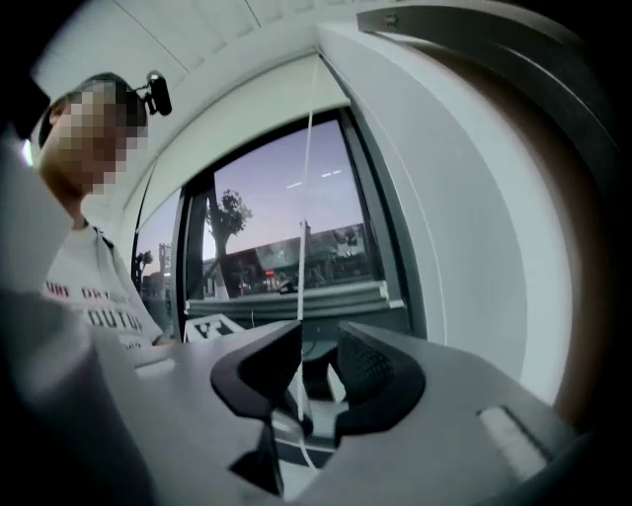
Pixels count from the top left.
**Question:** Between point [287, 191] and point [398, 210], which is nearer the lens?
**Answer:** Point [398, 210].

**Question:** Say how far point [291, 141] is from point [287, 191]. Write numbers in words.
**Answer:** Two hundred forty-one millimetres.

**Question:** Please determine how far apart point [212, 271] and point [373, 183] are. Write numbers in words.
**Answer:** Six hundred sixty-four millimetres.

